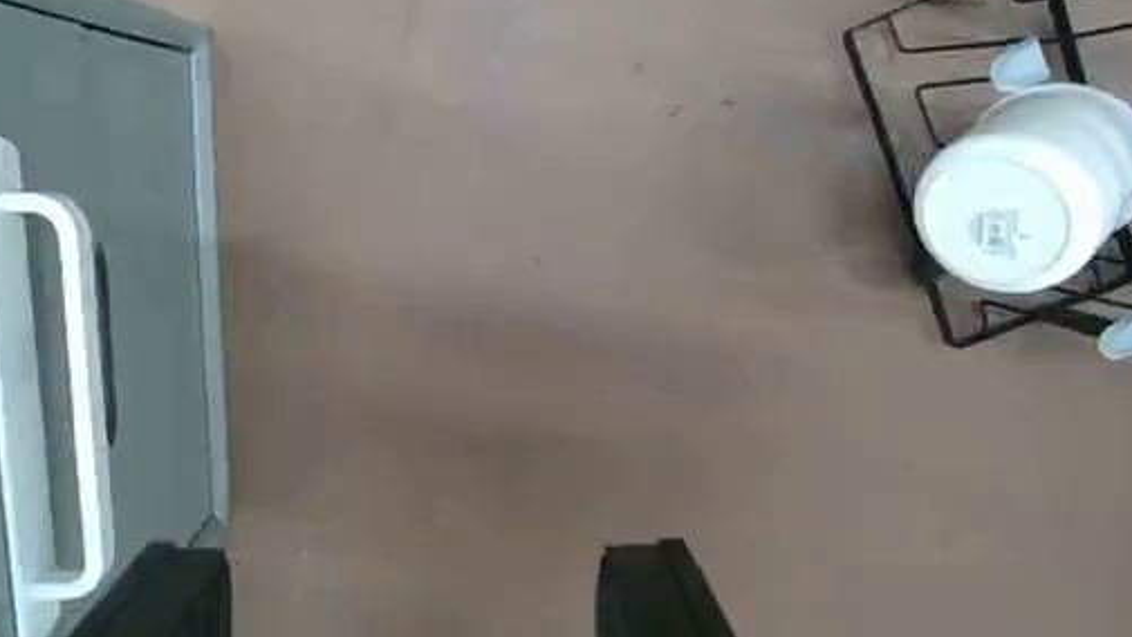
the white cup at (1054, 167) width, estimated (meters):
0.085
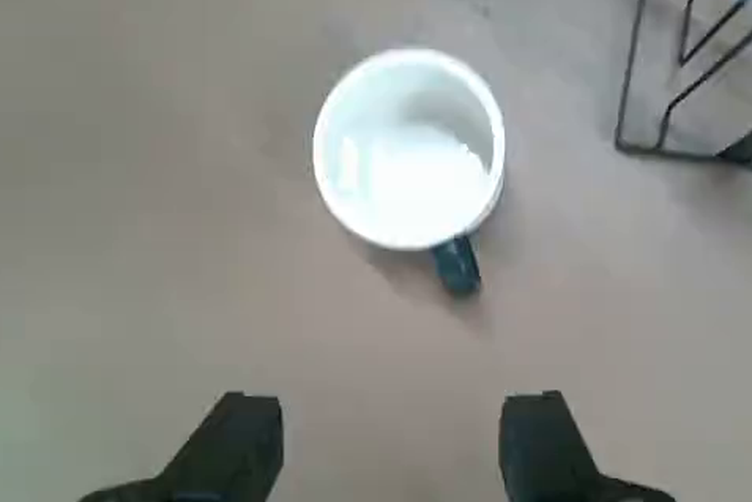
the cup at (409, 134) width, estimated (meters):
0.095
